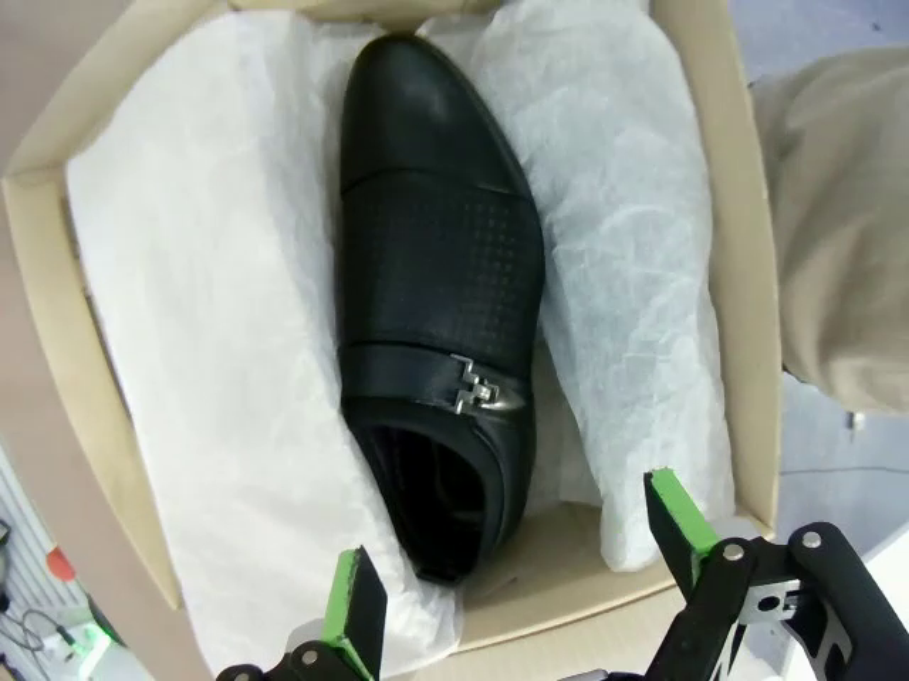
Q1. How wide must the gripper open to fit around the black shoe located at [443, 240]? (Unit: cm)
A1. 8.6 cm

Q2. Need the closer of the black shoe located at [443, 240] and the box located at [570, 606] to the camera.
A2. The black shoe

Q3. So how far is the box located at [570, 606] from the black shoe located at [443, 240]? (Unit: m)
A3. 0.197 m

